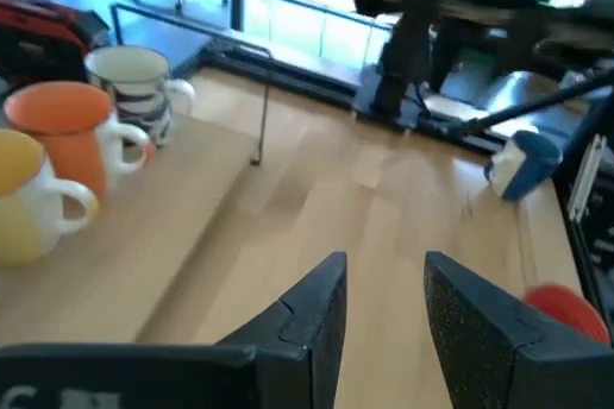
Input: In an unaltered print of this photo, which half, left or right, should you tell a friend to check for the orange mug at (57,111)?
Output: Left.
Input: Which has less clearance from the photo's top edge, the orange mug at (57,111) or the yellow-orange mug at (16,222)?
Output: The orange mug.
